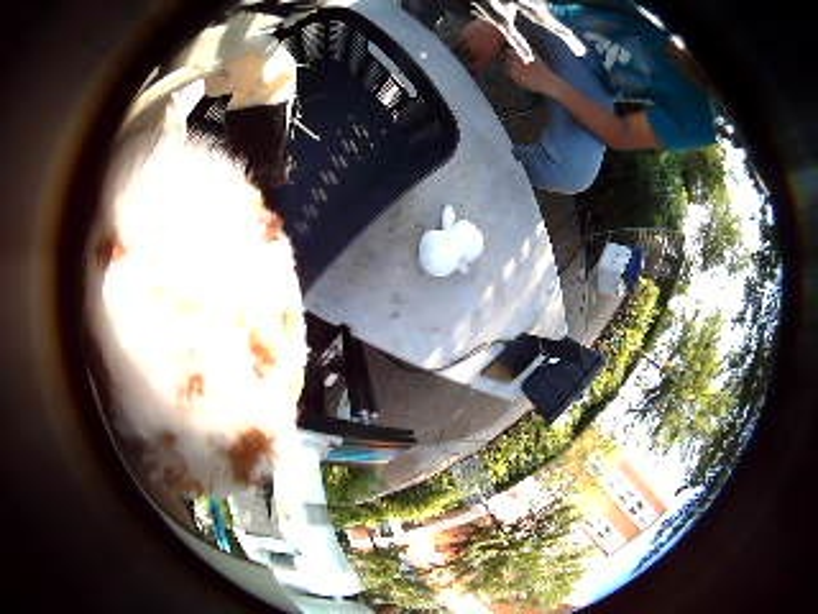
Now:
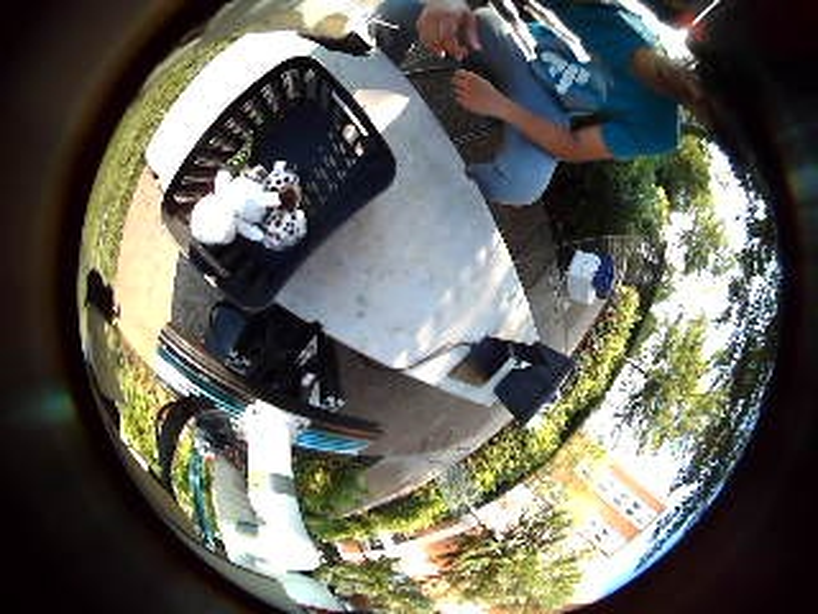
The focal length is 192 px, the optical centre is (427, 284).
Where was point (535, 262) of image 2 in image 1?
[563, 251]
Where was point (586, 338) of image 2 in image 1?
[605, 331]
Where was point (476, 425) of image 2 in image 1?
[495, 417]
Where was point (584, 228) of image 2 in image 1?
[610, 219]
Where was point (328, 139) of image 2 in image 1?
[359, 105]
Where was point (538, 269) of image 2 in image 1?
[565, 259]
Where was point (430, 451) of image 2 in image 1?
[447, 441]
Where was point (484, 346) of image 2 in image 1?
[518, 344]
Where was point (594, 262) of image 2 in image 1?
[625, 254]
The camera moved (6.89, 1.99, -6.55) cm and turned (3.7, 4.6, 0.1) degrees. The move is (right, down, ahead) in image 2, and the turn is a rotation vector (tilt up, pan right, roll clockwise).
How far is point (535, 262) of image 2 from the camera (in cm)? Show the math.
In image 1: (563, 251)
Lens distortion: too large to triangulate
Depth by eye ≈ 159.7 cm
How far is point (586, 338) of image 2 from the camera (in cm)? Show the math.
In image 1: (605, 331)
Lens distortion: too large to triangulate
Depth by eye ≈ 370.1 cm
